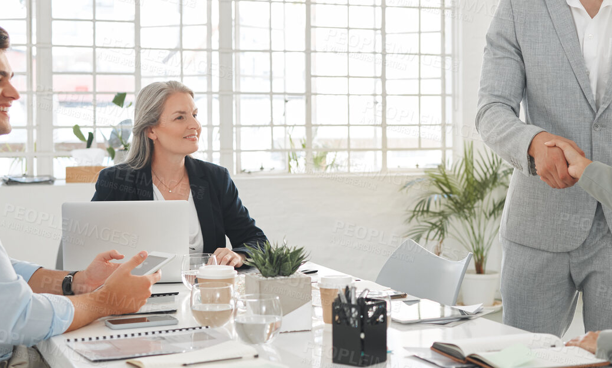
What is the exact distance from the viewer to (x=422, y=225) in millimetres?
6346

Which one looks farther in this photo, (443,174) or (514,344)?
(443,174)

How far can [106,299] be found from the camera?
214 cm

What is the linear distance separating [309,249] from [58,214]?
1.71m

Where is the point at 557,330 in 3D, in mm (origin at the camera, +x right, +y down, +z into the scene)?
(728, 424, 2453)

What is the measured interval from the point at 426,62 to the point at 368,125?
0.68m

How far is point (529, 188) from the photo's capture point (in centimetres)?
246

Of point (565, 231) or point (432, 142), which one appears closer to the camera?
point (565, 231)

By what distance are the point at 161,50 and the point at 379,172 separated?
178 cm

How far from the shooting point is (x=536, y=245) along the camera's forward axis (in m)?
2.41

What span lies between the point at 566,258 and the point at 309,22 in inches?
168

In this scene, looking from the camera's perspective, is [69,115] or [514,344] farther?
[69,115]

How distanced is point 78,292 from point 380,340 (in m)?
1.10

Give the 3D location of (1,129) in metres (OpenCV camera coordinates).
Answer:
(-0.81, -0.15, 2.40)

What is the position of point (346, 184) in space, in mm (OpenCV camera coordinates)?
(294, 0, 6269)

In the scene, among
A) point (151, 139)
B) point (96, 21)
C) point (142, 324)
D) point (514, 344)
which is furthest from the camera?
point (96, 21)

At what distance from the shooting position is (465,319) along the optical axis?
2.10 metres

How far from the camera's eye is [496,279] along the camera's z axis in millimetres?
6140

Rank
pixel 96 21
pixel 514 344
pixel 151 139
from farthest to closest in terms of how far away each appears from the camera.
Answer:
pixel 96 21
pixel 151 139
pixel 514 344

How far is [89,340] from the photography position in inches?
77.4

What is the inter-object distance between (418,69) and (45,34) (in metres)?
2.67

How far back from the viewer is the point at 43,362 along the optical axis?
2.24 metres

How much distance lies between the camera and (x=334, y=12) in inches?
253
